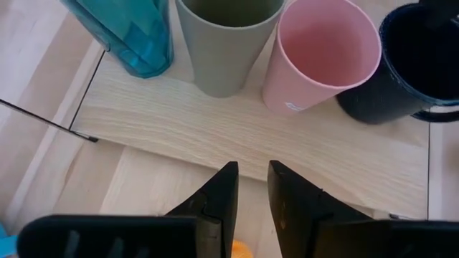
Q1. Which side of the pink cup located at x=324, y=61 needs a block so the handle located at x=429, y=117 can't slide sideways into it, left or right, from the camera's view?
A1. right

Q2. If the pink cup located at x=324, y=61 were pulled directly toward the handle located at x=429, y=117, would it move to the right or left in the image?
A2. right

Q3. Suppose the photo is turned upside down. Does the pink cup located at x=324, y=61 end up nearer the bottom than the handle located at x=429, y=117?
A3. yes

